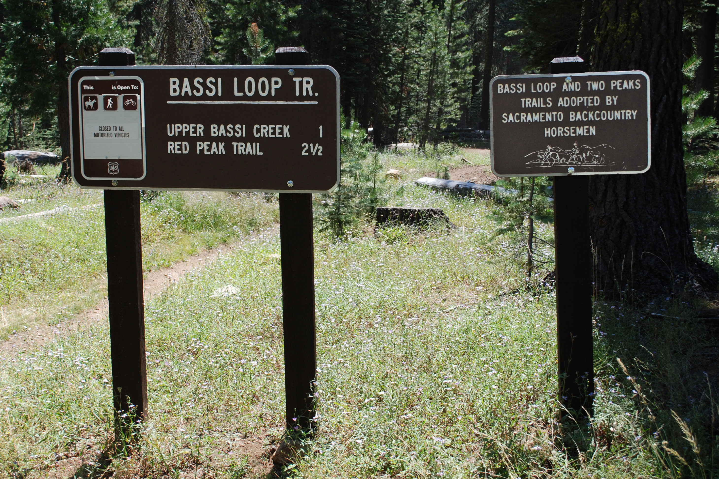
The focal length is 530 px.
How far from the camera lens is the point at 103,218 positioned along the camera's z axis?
380 inches

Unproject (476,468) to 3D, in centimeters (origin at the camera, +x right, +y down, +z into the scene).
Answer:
(55, 109, 253)

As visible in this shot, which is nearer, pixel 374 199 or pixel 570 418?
pixel 570 418

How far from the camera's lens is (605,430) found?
2770 mm

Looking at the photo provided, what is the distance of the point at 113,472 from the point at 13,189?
13.4 metres

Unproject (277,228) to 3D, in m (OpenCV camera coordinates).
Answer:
(-1.60, -0.21, 10.41)

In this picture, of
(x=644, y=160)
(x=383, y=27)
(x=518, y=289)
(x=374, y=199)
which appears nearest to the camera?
(x=644, y=160)

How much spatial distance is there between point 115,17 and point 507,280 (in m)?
20.2

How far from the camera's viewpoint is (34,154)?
26344 millimetres

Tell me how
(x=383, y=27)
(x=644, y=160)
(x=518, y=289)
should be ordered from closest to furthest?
1. (x=644, y=160)
2. (x=518, y=289)
3. (x=383, y=27)

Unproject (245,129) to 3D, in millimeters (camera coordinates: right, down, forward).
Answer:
(-606, -582, 2826)

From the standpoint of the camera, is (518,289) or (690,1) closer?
(518,289)

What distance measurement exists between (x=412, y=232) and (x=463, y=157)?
17.7 meters

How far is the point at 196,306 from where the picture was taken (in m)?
5.32

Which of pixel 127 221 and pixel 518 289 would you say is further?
pixel 518 289

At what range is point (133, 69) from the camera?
2.84 meters

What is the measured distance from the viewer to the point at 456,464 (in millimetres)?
2531

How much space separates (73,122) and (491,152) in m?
2.28

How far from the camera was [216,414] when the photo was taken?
10.5 ft

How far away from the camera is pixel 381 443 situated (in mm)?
2766

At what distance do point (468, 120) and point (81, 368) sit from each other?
51.1 metres

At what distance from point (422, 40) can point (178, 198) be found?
28.7m

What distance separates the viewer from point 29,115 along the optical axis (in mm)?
16578
